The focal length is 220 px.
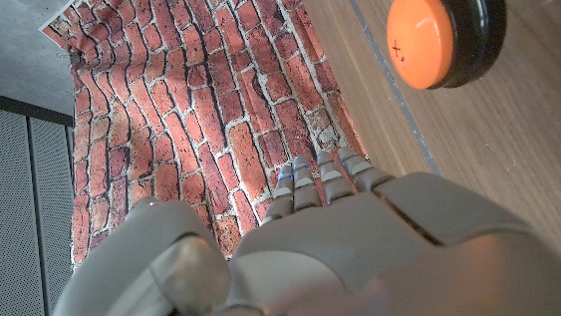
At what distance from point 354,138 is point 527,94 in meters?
0.42

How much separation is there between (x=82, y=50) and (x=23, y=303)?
3.446ft

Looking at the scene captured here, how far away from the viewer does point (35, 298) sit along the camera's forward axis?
0.96 meters

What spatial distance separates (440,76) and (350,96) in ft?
1.20

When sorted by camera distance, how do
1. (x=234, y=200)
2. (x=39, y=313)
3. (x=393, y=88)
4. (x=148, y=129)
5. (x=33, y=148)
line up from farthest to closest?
1. (x=33, y=148)
2. (x=39, y=313)
3. (x=148, y=129)
4. (x=234, y=200)
5. (x=393, y=88)

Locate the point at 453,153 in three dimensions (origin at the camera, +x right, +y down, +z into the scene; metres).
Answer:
(0.180, -0.005, 0.243)

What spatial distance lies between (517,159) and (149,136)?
80.3 cm

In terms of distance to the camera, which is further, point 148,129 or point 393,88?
point 148,129

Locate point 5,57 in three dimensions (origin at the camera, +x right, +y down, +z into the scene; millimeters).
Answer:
(-1253, -421, 938)

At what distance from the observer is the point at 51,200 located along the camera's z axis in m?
1.13

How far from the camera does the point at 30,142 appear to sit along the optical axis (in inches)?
44.59

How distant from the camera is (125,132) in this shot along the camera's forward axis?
70.3 cm

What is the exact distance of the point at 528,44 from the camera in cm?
13.7

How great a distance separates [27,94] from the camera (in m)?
1.13

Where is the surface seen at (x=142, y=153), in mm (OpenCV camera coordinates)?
(-431, -14, 664)

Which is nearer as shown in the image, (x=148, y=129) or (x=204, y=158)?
(x=204, y=158)

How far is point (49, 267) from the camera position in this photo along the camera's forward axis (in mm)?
1038

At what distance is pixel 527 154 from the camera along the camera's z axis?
16.4cm

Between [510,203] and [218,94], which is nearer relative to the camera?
[510,203]

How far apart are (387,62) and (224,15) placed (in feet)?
2.09

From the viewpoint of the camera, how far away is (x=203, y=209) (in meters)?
0.59

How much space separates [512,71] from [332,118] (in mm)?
428

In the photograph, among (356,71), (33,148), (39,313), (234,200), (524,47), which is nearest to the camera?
(524,47)
